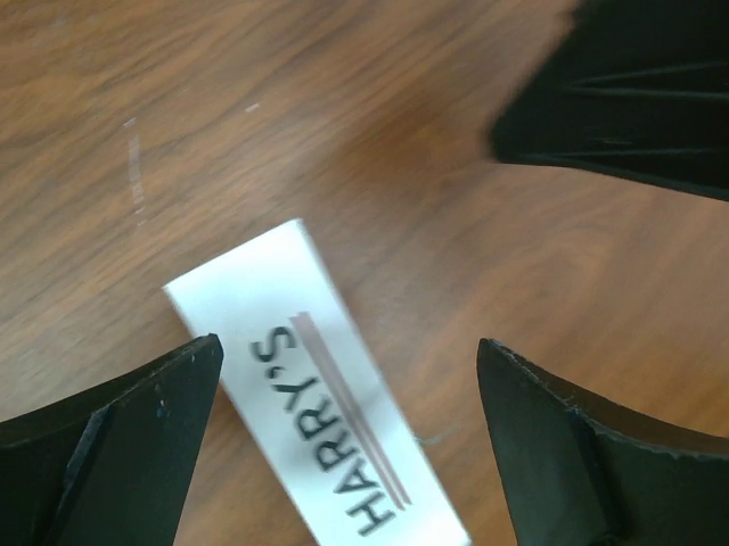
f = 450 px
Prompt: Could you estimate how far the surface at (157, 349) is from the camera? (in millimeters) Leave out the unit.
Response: 192

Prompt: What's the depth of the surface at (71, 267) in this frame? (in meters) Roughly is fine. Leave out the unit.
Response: 0.18

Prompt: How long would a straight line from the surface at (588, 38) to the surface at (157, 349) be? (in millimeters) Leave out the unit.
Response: 191

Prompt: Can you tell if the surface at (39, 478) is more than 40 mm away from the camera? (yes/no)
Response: yes

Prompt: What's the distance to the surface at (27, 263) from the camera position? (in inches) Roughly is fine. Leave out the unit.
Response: 7

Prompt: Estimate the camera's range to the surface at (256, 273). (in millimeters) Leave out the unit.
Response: 171

